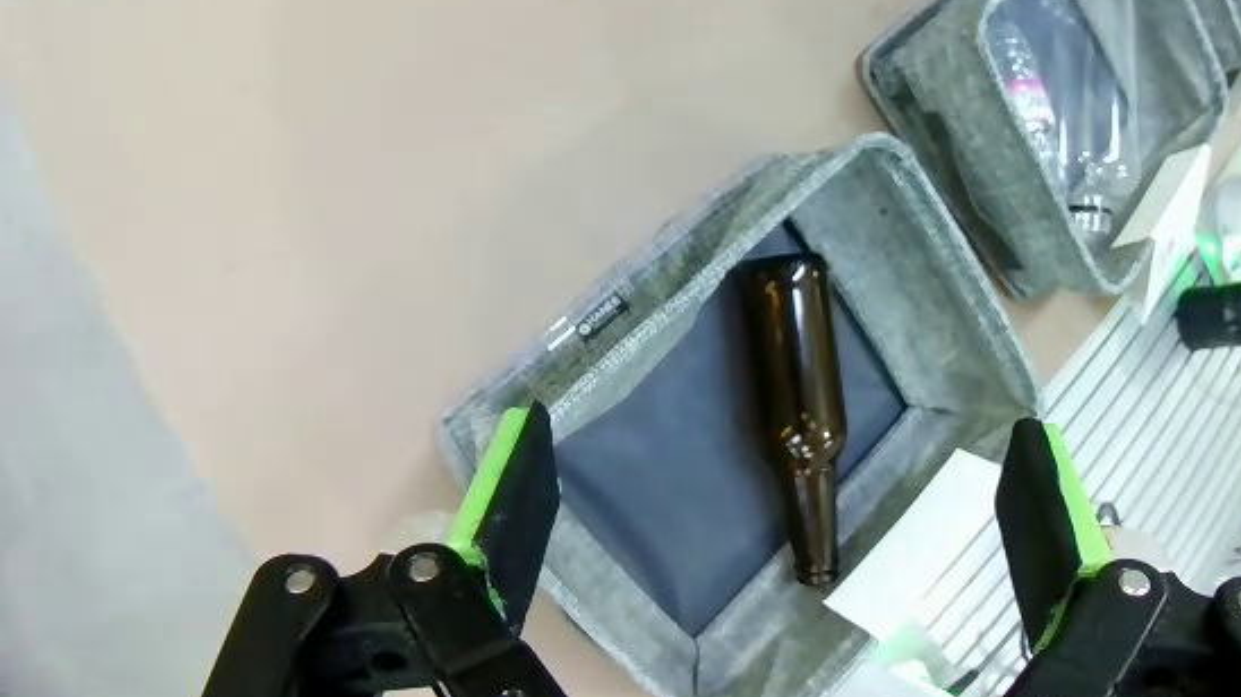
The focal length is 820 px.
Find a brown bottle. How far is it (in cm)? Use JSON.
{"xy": [786, 290], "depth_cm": 46.3}
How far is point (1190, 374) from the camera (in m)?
0.904
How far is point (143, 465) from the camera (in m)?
1.004
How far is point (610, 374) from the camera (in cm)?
36.3
